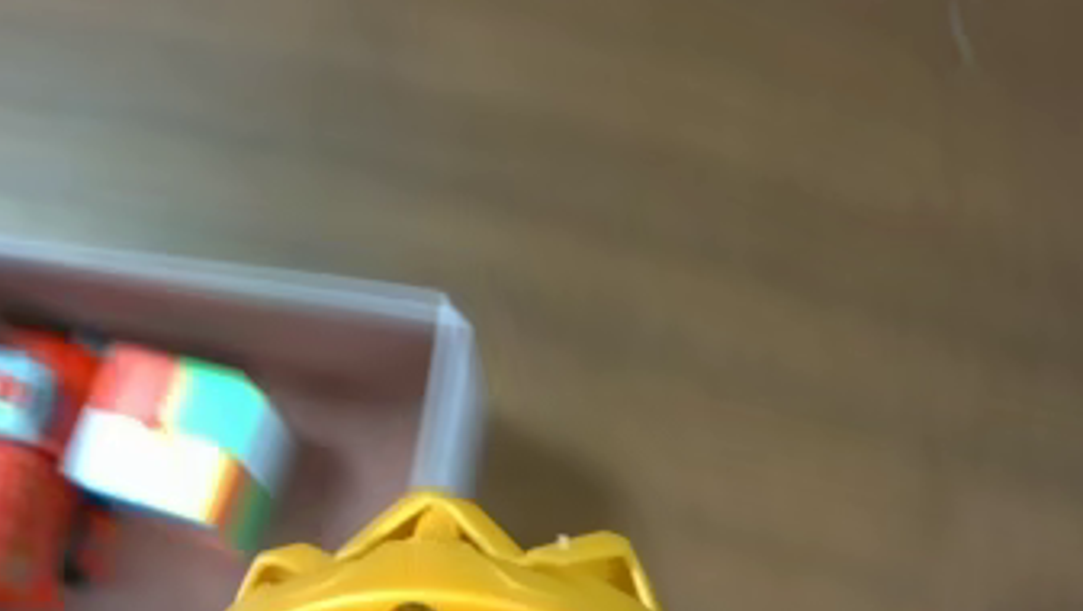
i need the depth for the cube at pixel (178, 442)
Roughly 0.338 m from the viewpoint.
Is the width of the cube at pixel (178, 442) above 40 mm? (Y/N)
Y
